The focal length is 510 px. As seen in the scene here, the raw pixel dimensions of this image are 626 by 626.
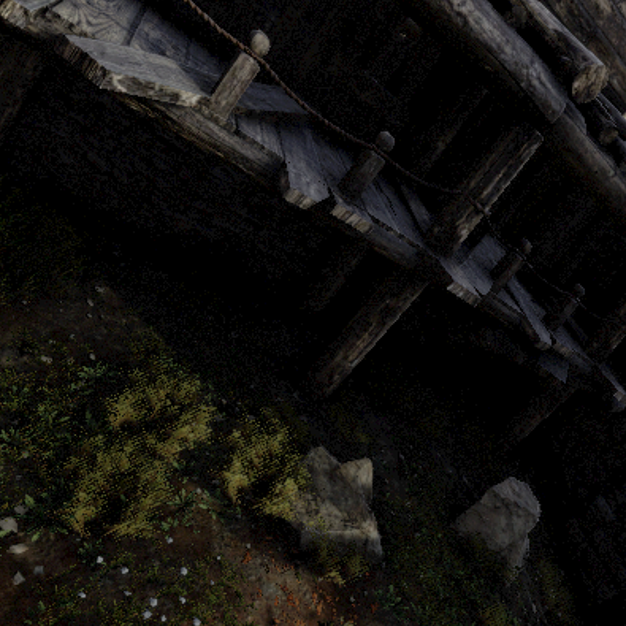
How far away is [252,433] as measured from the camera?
544 centimetres

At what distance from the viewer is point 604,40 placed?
7339 mm

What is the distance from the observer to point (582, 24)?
7161mm

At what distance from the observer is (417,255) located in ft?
19.0

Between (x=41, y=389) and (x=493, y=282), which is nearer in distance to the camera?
(x=41, y=389)

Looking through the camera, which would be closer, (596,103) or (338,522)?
(338,522)

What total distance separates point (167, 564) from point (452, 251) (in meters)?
4.31

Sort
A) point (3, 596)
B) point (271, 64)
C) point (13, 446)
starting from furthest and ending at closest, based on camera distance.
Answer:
1. point (271, 64)
2. point (13, 446)
3. point (3, 596)

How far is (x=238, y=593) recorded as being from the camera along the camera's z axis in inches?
166

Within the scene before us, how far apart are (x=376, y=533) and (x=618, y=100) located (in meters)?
7.97

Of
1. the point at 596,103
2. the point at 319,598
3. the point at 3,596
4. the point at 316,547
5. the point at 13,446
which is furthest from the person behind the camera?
the point at 596,103

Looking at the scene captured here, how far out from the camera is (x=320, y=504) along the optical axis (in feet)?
17.3

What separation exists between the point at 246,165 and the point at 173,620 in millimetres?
3711

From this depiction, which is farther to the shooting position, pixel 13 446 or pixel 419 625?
pixel 419 625

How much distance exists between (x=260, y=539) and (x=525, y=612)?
3.99 metres

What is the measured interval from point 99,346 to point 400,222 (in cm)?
361

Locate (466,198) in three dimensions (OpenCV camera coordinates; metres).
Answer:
(1.82, -1.33, 5.67)

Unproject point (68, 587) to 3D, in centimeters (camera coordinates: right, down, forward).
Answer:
(-162, 187, 378)

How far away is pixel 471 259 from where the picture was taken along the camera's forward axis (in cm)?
668

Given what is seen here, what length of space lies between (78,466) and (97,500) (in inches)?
13.6

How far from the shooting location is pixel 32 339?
210 inches

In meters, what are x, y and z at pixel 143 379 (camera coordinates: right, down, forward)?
(-1.64, 0.66, 5.38)

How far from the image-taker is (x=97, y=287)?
6381 mm
